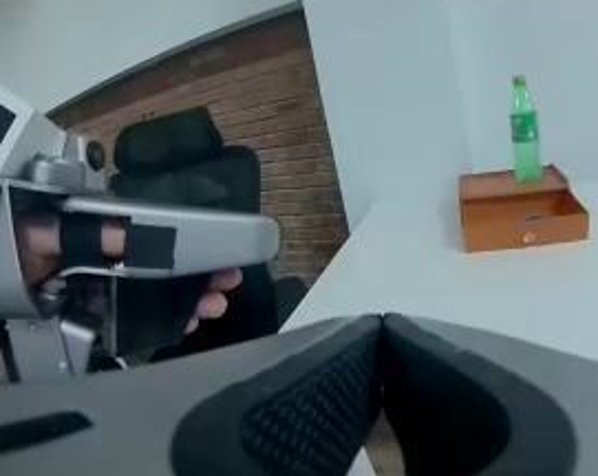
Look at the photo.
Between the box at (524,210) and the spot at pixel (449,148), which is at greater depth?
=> spot at pixel (449,148)
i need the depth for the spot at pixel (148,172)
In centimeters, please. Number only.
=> 101.7
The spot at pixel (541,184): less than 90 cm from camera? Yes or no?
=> yes
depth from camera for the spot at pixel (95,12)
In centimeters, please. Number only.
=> 132.8
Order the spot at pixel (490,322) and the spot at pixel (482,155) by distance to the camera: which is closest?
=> spot at pixel (490,322)
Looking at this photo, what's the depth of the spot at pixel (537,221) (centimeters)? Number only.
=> 49.6
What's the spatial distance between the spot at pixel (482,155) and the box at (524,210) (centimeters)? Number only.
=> 38.8
